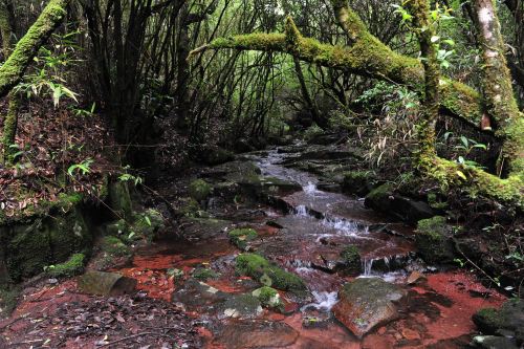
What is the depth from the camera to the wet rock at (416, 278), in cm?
601.2
